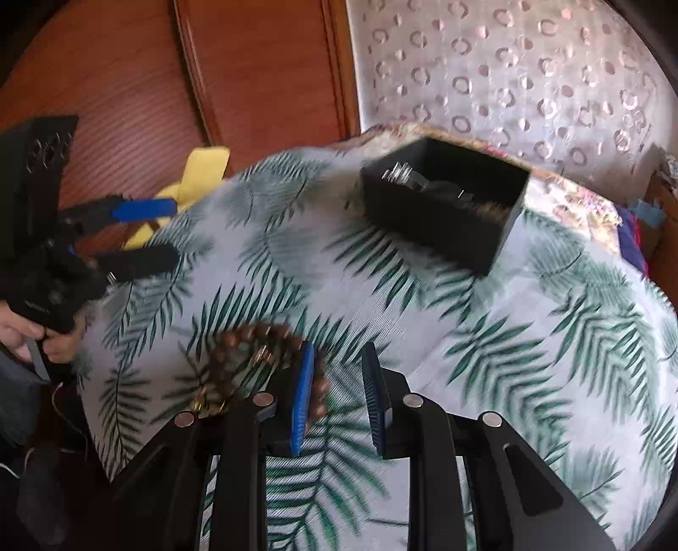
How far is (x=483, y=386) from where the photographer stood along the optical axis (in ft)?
0.43

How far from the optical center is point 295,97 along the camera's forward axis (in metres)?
0.89

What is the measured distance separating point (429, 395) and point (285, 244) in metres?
0.18

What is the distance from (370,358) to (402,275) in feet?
0.35

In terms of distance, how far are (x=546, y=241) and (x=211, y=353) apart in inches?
12.76

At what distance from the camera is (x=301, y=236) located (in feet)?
0.81

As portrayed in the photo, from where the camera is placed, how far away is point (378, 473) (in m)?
0.11

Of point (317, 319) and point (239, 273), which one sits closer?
point (317, 319)

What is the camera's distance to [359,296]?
0.626 feet

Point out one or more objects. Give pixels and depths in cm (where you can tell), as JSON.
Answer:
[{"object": "box", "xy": [441, 212], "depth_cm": 17.5}, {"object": "wooden wardrobe", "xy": [127, 85]}, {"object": "bracelet", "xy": [250, 348]}]

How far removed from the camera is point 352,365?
0.16 meters

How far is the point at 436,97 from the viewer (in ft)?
4.89

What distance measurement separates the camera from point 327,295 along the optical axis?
0.641 feet

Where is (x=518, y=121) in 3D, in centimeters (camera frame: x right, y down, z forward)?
(125.7, -114.7, 121.7)

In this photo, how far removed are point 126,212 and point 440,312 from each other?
10.06 inches

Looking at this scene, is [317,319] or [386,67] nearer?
[317,319]

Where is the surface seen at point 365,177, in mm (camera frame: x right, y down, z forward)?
(23, -91, 207)

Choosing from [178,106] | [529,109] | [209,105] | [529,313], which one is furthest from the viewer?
[529,109]
